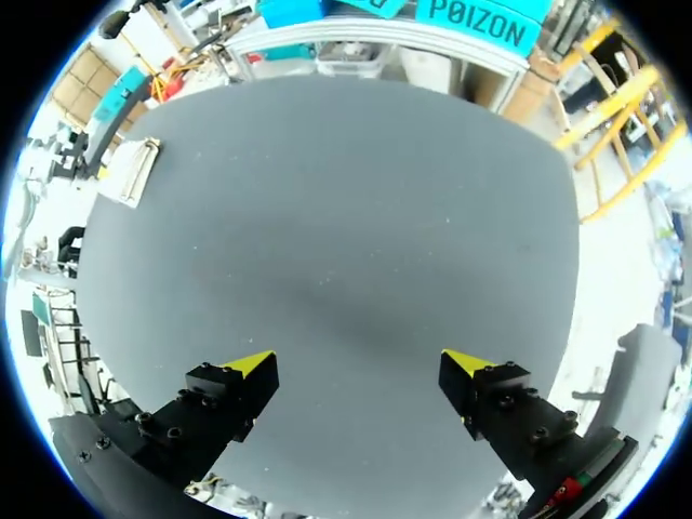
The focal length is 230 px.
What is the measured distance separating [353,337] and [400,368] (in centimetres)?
5.8

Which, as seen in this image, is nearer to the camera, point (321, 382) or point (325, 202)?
point (321, 382)

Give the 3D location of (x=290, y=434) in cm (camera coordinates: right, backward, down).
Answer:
(-7.9, -20.7, 19.3)

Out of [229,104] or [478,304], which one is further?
[229,104]

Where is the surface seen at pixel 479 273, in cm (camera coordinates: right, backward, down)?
(13.1, -22.4, 0.5)

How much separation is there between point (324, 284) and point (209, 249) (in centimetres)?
16.3

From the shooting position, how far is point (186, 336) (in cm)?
23.3

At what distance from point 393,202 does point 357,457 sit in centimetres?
29.7

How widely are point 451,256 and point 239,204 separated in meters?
0.26

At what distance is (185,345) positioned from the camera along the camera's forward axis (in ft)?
0.76

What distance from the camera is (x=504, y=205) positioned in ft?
0.77

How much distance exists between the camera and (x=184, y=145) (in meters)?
0.29

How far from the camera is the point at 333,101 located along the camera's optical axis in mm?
274

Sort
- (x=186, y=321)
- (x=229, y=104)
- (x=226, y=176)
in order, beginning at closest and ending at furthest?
(x=186, y=321)
(x=226, y=176)
(x=229, y=104)

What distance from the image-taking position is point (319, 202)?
0.812 ft

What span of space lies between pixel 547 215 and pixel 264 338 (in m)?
0.39

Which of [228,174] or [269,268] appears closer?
[269,268]

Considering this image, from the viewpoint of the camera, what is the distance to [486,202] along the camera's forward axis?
0.774 feet

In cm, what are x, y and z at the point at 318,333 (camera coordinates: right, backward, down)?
(-4.1, -22.5, 6.6)

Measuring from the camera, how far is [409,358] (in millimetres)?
216

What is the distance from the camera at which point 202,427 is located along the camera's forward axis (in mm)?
47

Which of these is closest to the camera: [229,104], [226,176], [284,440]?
[284,440]

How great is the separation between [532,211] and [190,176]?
503mm
